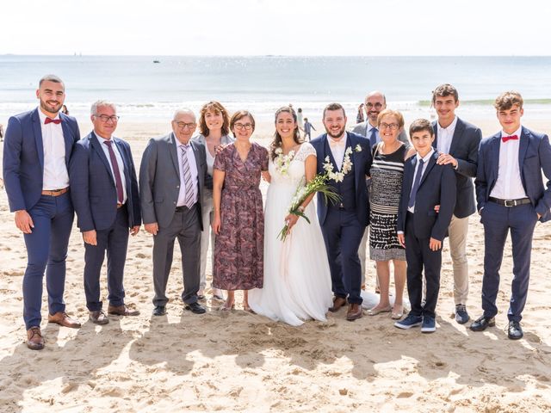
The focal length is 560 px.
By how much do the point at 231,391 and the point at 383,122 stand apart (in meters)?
2.71

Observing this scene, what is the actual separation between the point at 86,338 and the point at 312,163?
265 centimetres

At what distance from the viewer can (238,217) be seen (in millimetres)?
5512

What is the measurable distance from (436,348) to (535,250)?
348 centimetres

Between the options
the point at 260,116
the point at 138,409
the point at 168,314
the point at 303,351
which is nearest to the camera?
the point at 138,409

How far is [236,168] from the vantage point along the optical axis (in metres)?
5.43

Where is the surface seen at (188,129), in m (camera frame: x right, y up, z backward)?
(-0.84, 0.75, -5.40)

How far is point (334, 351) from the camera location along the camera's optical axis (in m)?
4.79

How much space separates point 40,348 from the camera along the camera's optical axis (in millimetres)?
4754

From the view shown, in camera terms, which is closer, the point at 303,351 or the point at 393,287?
the point at 303,351

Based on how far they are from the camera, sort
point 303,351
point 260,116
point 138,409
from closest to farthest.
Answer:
point 138,409, point 303,351, point 260,116

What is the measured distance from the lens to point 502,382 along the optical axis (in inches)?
165

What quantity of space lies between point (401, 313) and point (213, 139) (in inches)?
104

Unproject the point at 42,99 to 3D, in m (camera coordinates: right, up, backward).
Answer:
(-1.99, 0.92, -4.77)

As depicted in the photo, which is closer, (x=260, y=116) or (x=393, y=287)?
(x=393, y=287)

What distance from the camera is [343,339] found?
505cm

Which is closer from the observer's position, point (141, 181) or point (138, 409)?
point (138, 409)

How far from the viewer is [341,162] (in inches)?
214

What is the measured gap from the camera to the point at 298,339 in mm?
5004

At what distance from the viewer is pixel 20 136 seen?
4.72m

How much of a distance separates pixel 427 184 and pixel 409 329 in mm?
1391

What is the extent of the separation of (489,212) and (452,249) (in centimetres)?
68

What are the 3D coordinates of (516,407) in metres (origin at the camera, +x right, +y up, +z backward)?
(1.66, -1.39, -3.85)
